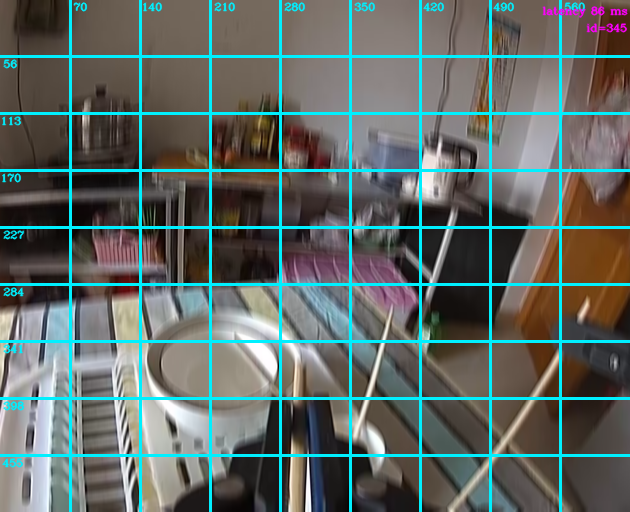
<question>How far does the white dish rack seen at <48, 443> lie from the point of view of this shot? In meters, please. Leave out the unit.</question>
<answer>0.29</answer>
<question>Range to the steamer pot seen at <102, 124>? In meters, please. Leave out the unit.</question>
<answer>1.12</answer>
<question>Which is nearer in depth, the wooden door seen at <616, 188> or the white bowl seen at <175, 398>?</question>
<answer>white bowl</answer>
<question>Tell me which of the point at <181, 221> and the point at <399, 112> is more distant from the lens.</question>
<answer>point at <399, 112></answer>
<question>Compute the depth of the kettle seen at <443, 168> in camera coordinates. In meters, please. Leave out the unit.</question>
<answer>1.37</answer>
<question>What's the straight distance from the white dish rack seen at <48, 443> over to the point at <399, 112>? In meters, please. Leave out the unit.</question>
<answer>1.77</answer>
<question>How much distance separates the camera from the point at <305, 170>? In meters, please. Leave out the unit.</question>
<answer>1.52</answer>
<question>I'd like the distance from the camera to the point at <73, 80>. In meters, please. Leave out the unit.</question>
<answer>1.26</answer>
